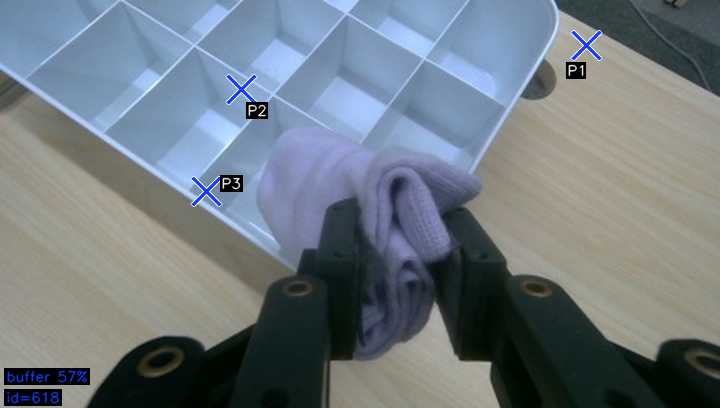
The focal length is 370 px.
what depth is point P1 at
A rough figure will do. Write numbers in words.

thirty-three centimetres

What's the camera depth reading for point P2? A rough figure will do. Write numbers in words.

twenty-four centimetres

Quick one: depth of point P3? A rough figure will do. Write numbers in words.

twenty-two centimetres

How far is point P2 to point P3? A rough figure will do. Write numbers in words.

seven centimetres

